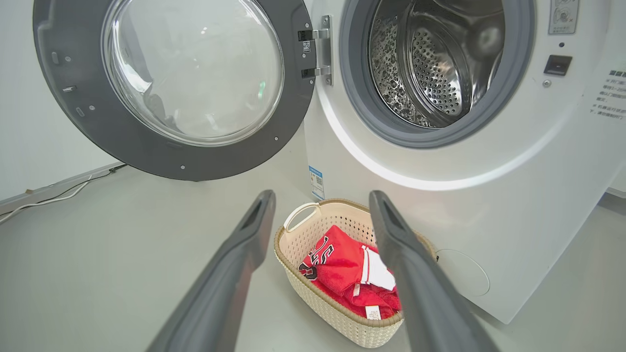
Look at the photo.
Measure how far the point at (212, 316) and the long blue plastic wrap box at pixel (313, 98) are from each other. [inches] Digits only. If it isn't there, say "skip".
skip
Let me know whether the point at (221, 81) is farther from the camera than 40 inches.
no
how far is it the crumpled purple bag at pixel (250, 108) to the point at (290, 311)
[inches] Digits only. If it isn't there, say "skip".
skip
